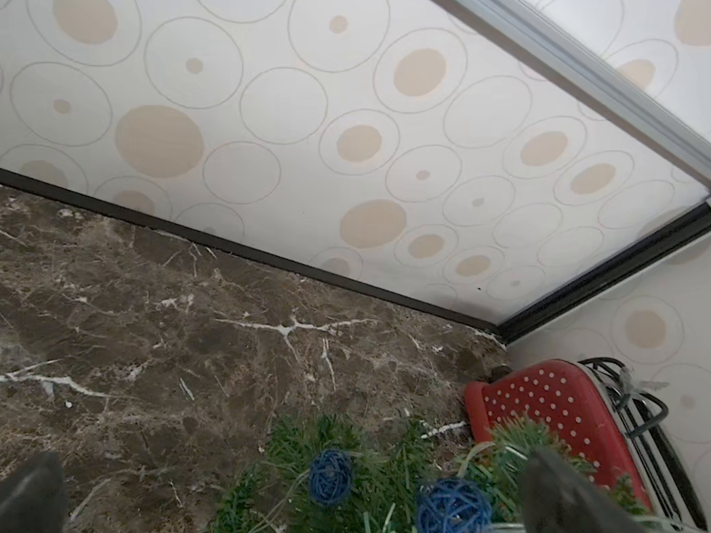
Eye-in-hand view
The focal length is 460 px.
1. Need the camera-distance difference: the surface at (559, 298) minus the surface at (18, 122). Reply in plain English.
Something like 18.8in.
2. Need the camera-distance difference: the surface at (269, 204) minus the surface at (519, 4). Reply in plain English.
Something like 8.1in.
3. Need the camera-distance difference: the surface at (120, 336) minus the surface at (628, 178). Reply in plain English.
Something like -9.3in.
